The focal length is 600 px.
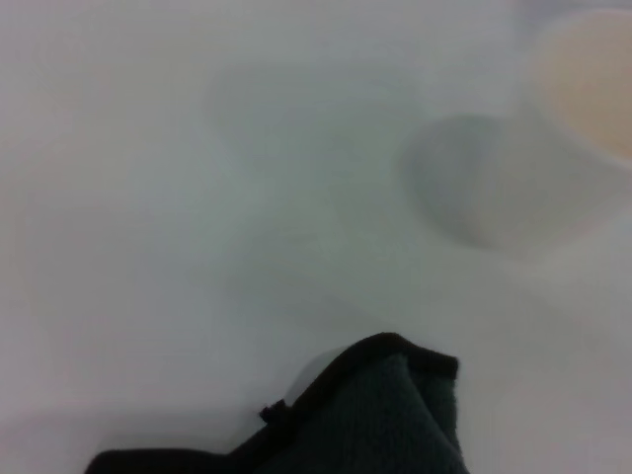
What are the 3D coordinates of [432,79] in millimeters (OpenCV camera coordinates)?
(60, -78, 294)

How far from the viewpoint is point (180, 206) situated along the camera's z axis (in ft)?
0.80

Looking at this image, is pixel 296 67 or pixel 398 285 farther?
pixel 296 67

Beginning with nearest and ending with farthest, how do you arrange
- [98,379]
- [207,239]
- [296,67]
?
[98,379] < [207,239] < [296,67]

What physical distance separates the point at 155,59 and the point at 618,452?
9.81 inches

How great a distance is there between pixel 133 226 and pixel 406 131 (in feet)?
0.42

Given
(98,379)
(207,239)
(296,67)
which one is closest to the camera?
(98,379)

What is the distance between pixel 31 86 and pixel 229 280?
4.88 inches

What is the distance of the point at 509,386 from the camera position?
22.7cm

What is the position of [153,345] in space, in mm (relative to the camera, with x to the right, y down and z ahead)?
(-55, 38, 215)

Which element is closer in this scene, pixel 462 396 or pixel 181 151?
pixel 462 396

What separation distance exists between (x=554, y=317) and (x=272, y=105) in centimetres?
15.1

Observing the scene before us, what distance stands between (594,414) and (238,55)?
0.21 m

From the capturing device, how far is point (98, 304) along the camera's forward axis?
21.9 centimetres

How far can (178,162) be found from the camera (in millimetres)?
252

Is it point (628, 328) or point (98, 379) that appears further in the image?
point (628, 328)

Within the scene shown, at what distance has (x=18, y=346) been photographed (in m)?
0.21

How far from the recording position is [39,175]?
0.24 m

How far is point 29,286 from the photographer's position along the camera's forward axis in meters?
0.22

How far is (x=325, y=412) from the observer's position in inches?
8.27

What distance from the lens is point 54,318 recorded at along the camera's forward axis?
215mm

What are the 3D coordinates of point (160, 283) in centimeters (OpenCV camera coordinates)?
(-5.6, 1.7, 22.6)

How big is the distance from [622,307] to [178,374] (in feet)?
0.59
